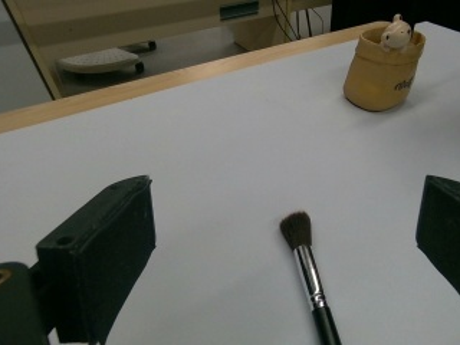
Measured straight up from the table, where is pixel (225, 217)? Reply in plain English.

It's 0.0 centimetres up.

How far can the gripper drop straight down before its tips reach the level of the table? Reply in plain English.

I'd estimate 12.3 centimetres.

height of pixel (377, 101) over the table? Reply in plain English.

It's 1.7 centimetres up.

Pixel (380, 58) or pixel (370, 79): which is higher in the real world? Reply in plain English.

It's pixel (380, 58).

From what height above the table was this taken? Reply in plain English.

It's 20.5 centimetres up.

